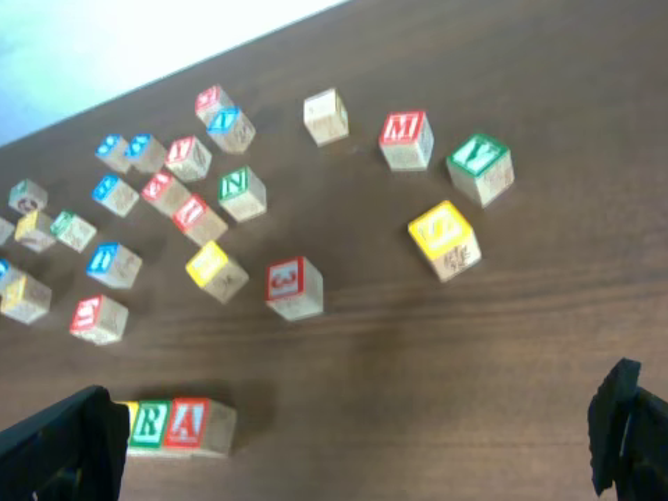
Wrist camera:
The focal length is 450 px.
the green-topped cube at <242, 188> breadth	0.041 meters.
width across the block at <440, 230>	0.031 meters.
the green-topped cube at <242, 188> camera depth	0.379 meters.
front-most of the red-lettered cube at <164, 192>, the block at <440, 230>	The block.
